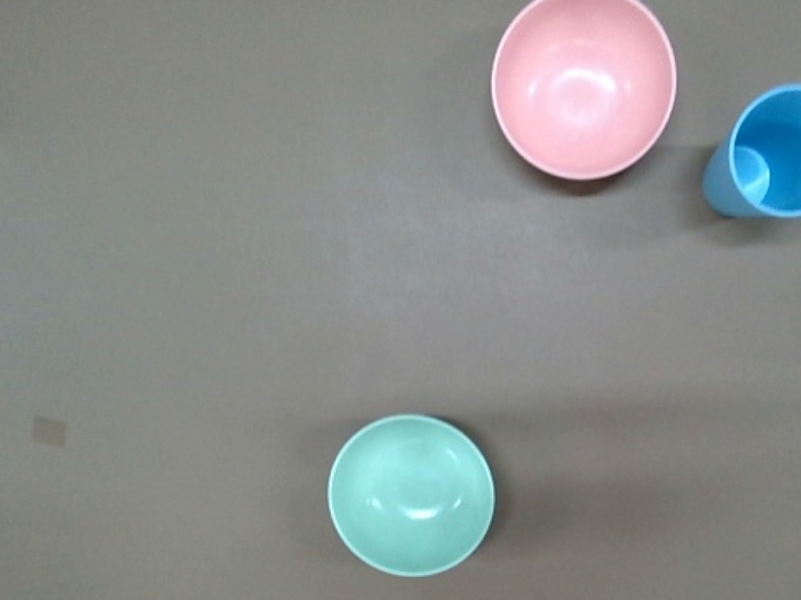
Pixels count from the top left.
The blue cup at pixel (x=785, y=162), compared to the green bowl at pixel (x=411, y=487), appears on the right side in the image.
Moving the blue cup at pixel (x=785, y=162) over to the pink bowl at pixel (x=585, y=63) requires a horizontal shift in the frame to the left.
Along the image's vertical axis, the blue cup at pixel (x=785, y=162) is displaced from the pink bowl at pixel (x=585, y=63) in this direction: down.
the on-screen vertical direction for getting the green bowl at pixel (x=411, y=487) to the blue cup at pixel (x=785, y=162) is up
